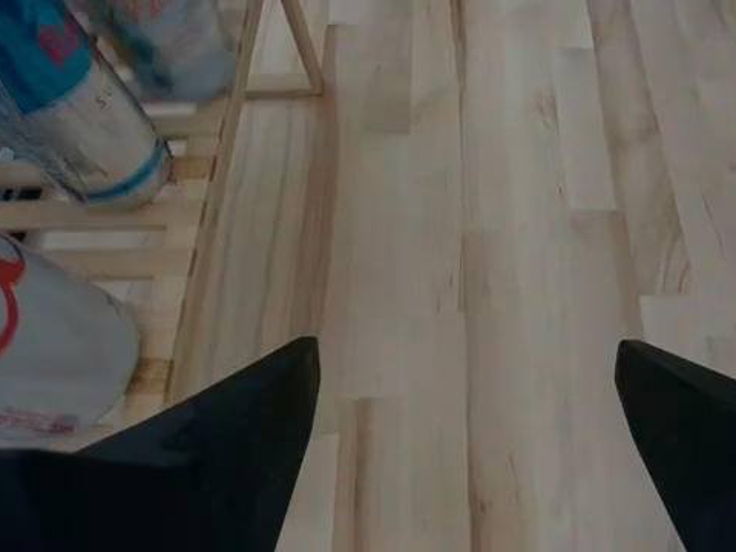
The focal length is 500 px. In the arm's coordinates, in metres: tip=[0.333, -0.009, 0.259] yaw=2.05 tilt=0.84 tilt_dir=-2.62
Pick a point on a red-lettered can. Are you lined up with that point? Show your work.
Red-lettered can: pixel (39, 331)
Where the gripper would land if lowered vertically: (468, 488)
Offset right in the image ≈ -0.136 m
Offset up in the image ≈ 0.023 m
Image right, in the arm's axes = (cos(yaw), sin(yaw)) = (cos(2.05), sin(2.05)) = (-0.461, 0.887)
Image up, in the arm's axes = (-sin(yaw), cos(yaw)) = (-0.887, -0.461)
Move = offset right × image right + offset up × image up = -0.136 × (-0.461, 0.887) + 0.023 × (-0.887, -0.461) = (0.042, -0.131) m
New position = tip + move = (0.333, -0.009) + (0.042, -0.131) = (0.375, -0.140) m
Length of the move = √(0.042² + (-0.131)²) = 0.138 m
Lined up (within 0.02 m)? 0.138 ≥ 0.02, so no
